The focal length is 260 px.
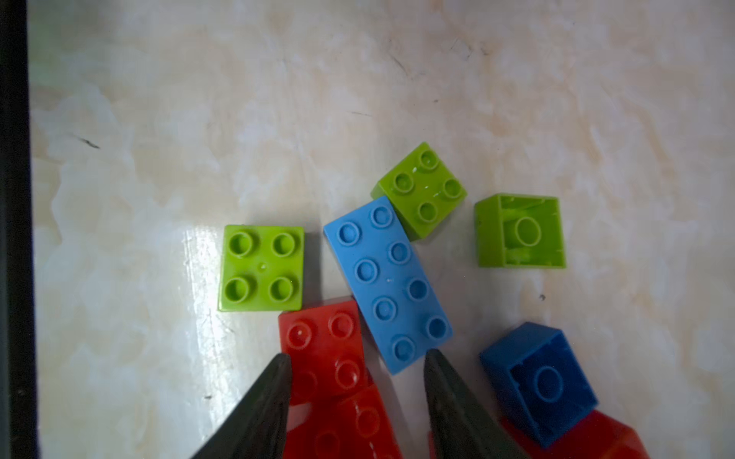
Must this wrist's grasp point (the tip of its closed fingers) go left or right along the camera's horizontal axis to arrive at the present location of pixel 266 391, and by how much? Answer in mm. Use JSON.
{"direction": "left", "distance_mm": 27}

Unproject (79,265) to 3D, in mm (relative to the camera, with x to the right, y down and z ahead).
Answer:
(-120, 18, 111)

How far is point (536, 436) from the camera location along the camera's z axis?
0.335 ft

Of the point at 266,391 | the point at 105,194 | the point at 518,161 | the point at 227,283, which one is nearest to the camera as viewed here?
the point at 266,391

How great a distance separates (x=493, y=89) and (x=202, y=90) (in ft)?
0.539

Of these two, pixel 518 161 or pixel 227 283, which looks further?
pixel 518 161

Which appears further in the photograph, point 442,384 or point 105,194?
point 105,194

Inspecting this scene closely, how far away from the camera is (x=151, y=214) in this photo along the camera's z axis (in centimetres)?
11.8

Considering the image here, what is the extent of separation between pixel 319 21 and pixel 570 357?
0.201 m

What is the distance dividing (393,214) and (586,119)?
15.1 centimetres

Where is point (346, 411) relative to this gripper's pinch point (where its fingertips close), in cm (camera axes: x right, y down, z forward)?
(-0.5, 1.6, 0.1)

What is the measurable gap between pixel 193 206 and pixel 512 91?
189 mm

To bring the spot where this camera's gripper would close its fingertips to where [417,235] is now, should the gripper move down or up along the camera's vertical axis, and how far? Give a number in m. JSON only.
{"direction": "up", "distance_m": 0.045}

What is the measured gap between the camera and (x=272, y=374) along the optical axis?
82 mm

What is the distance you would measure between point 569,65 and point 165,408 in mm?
283

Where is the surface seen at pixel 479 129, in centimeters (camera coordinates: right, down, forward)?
(7.1, -5.0, 15.1)

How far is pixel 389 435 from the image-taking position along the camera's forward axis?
3.85 inches

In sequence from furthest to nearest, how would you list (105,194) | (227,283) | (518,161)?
1. (518,161)
2. (105,194)
3. (227,283)

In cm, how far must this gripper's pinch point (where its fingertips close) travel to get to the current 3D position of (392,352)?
1.4

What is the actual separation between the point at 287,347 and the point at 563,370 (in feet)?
0.388

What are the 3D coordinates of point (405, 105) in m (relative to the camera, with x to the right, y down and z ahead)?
(0.027, -0.061, 0.146)

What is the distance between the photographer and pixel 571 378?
4.35 inches

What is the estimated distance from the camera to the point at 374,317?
10.5cm

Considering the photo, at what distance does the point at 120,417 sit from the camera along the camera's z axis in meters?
0.104

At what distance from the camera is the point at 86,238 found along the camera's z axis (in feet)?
0.371

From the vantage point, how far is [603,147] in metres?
0.161

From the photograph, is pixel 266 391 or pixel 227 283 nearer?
pixel 266 391
